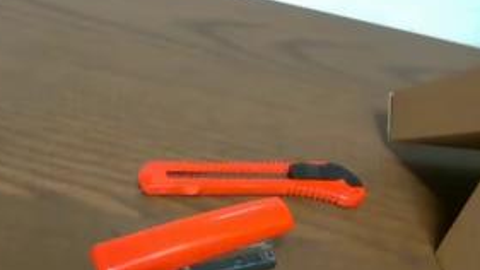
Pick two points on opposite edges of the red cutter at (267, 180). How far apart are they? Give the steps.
True size ≈ 14.5 cm
Edges: (141, 172), (362, 186)
Size in pixels = sqrt((362 - 141)^2 + (186 - 172)^2) = 221 px
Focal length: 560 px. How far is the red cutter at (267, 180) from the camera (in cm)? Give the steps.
Distance = focal length * true size / size in pixels = 560 * 14.5 / 221 = 36.7 cm
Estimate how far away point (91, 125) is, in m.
0.373
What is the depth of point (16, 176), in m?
0.323
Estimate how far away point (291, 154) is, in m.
0.397
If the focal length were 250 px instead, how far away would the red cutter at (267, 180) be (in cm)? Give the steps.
Distance = focal length * true size / size in pixels = 250 * 14.5 / 221 = 16.4 cm
